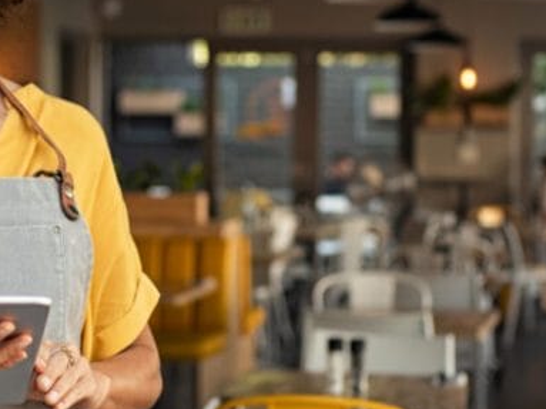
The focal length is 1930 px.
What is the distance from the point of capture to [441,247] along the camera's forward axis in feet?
46.8

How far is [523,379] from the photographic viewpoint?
12.1m

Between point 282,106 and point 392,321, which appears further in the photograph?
point 282,106

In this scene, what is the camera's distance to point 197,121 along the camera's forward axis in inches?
836

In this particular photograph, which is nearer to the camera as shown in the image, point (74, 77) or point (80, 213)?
point (80, 213)

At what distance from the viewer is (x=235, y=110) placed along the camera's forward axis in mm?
21138

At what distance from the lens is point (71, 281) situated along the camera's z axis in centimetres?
210

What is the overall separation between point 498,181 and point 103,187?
1847cm

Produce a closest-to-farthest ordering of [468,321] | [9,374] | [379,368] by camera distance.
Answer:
[9,374]
[379,368]
[468,321]

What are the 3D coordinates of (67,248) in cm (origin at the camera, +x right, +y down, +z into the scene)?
(-22, 5, 210)

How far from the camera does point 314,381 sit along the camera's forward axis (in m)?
6.06

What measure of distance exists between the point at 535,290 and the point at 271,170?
490 cm

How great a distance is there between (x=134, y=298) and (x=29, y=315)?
17.6 inches

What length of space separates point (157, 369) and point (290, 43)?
18.7 metres

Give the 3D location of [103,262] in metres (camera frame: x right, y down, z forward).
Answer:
(-0.19, 0.07, 2.20)

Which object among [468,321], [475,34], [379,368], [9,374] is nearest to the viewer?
[9,374]

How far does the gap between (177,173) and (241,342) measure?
101cm

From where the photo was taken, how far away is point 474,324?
8321mm

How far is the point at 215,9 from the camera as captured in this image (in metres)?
20.8

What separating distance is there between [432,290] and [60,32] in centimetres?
1088

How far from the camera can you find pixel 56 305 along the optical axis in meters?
2.07

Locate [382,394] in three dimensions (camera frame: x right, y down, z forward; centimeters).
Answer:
(33, 56, 578)

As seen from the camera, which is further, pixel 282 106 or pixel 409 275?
pixel 282 106
